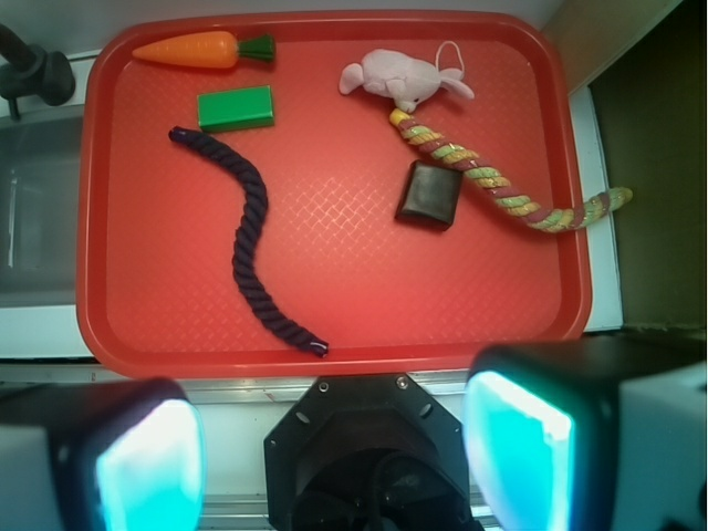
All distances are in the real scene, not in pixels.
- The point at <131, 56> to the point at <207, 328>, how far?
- 24.8 cm
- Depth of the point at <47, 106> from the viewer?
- 30.4 cm
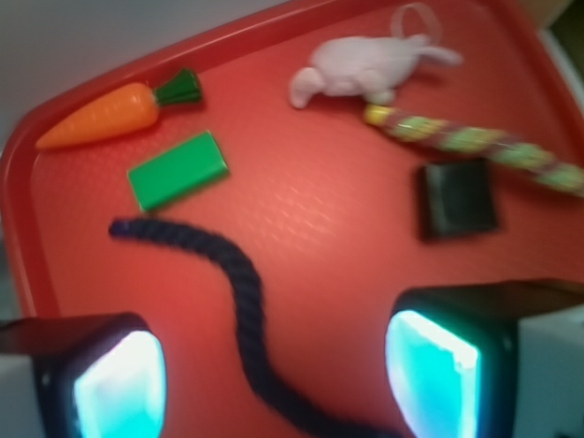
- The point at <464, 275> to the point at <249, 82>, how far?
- 19.2 cm
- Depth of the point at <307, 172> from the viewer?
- 20.4 cm
